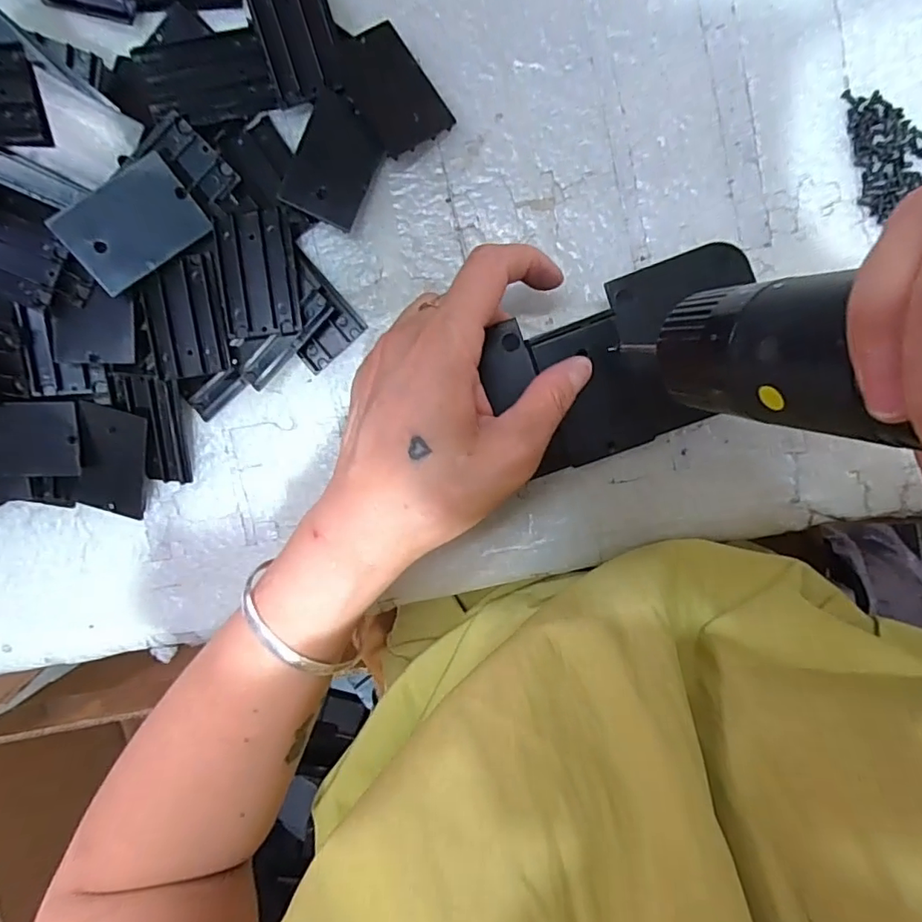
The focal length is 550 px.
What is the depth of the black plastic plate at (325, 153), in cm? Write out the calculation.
Edges: (344, 96), (293, 207)
Actual size ≈ 5.7 cm
Size in pixels = sqrt((344 - 293)^2 + (207 - 96)^2) = 122 px
Depth = focal length * actual size / size in pixels = 550 * 5.7 / 122 = 25.7 cm
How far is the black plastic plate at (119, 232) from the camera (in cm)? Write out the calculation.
Edges: (75, 259), (183, 185)
Actual size ≈ 5.7 cm
Size in pixels = sqrt((183 - 75)^2 + (259 - 185)^2) = 131 px
Depth = focal length * actual size / size in pixels = 550 * 5.7 / 131 = 23.9 cm
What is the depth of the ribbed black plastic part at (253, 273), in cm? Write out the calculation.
Edges: (247, 212), (265, 337)
Actual size ≈ 5.9 cm
Size in pixels = sqrt((265 - 247)^2 + (337 - 212)^2) = 126 px
Depth = focal length * actual size / size in pixels = 550 * 5.9 / 126 = 25.8 cm
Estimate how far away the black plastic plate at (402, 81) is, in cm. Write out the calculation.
Edges: (343, 36), (418, 146)
Actual size ≈ 6.2 cm
Size in pixels = sqrt((418 - 343)^2 + (146 - 36)^2) = 133 px
Depth = focal length * actual size / size in pixels = 550 * 6.2 / 133 = 25.6 cm
